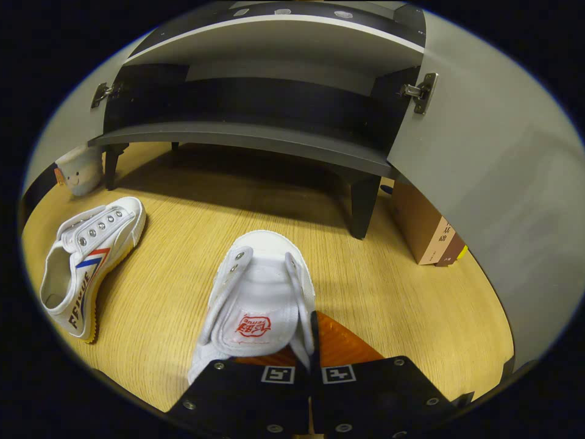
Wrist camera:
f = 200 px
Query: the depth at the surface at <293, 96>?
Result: 15 inches
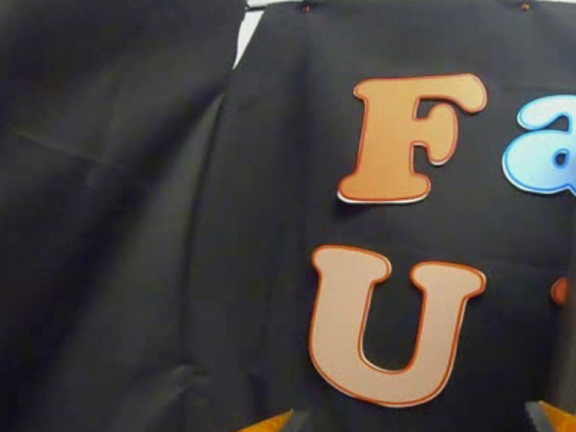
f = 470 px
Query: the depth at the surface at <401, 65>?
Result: 35 inches
